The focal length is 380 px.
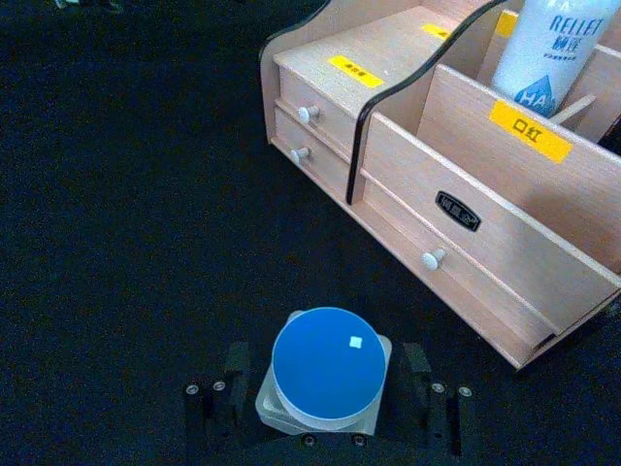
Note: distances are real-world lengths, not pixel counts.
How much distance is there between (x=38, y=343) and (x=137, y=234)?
0.312 feet

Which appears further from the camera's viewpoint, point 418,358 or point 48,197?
point 48,197

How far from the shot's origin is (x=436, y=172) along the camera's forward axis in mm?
219

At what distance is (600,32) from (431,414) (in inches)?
8.45

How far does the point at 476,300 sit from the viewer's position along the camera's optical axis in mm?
249

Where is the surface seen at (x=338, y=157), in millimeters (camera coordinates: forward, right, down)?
(292, 23, -58)

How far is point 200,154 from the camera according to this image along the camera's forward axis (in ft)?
1.145

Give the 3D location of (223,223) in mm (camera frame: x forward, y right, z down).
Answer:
(299, -66, -7)

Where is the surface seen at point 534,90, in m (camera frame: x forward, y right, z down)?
(0.224, 0.134, -0.084)

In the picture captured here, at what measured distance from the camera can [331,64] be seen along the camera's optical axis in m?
0.291

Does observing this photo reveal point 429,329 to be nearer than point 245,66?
Yes

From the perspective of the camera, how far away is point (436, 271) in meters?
0.265

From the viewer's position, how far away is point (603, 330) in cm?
24.8

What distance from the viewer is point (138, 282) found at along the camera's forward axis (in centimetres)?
26.6

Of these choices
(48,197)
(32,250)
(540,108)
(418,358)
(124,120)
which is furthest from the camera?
(124,120)

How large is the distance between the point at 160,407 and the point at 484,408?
7.29 inches

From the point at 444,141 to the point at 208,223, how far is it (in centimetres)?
18.8

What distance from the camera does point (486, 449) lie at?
205 millimetres

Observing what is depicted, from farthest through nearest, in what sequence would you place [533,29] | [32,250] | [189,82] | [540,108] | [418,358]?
1. [189,82]
2. [32,250]
3. [540,108]
4. [533,29]
5. [418,358]

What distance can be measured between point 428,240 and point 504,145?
0.076 metres

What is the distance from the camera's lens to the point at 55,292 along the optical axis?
10.22 inches

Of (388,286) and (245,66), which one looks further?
(245,66)

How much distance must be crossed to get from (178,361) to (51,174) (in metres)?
0.217
